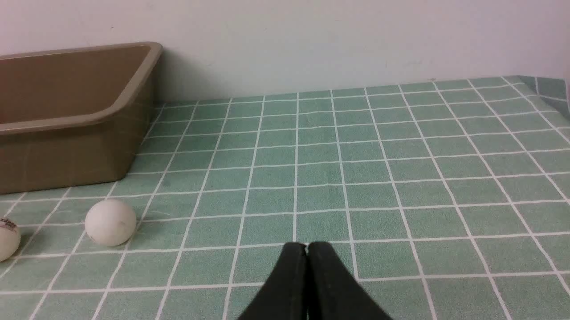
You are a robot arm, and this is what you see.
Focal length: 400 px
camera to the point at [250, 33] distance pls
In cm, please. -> about 54.9 cm
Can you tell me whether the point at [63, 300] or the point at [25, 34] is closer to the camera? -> the point at [63, 300]
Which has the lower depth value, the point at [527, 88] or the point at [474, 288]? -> the point at [474, 288]
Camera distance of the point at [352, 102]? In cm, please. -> about 56.1 cm
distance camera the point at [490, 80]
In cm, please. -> about 58.3 cm
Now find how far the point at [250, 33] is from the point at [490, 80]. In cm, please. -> about 34.7 cm
